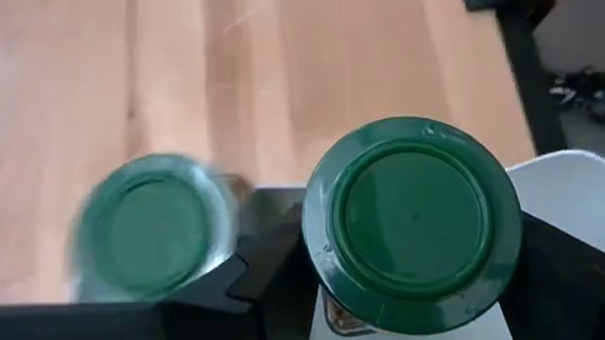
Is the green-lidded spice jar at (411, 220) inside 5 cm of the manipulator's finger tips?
yep
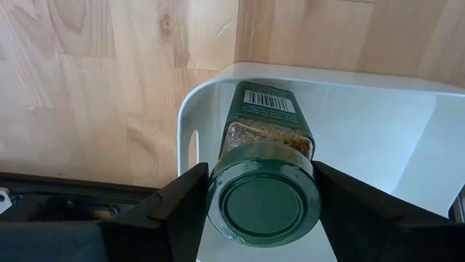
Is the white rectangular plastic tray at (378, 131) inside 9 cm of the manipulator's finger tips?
nope
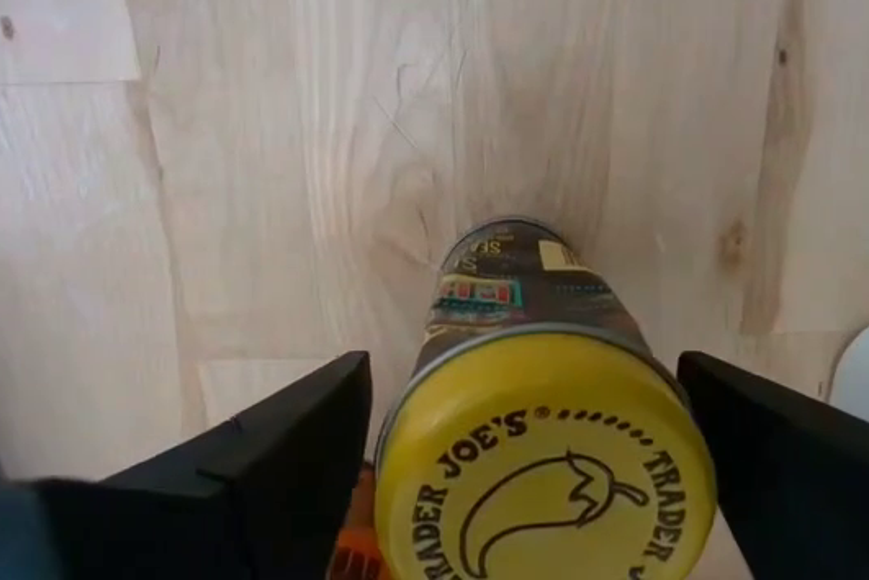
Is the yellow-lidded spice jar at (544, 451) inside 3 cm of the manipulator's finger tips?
nope
